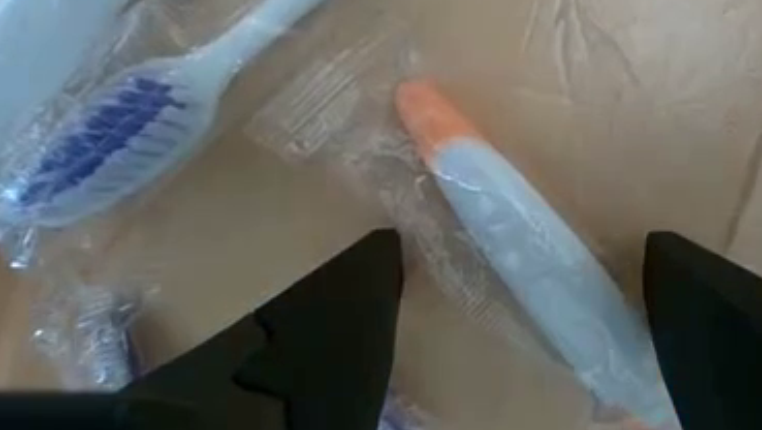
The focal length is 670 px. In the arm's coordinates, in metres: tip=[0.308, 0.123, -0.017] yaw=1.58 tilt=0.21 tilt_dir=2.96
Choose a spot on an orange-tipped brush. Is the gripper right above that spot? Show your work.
Orange-tipped brush: at (509, 234)
Where the gripper would land: (522, 258)
Offset right in the picture: about -0.004 m
Offset up in the picture: about 0.007 m
Picture right, in the arm's axes = (cos(yaw), sin(yaw)) = (cos(1.58), sin(1.58)) = (-0.009, 1.000)
Picture up, in the arm's axes = (-sin(yaw), cos(yaw)) = (-1.000, -0.009)
Move = offset right * picture right + offset up * picture up = -0.004 * (-0.009, 1.000) + 0.007 * (-1.000, -0.009) = (-0.007, -0.004) m
New position = tip + move = (0.308, 0.123) + (-0.007, -0.004) = (0.301, 0.119) m
Distance to move = sqrt((-0.007)^2 + (-0.004)^2) = 0.008 m
Lined up (within 0.02 m)? 0.008 < 0.02, so yes
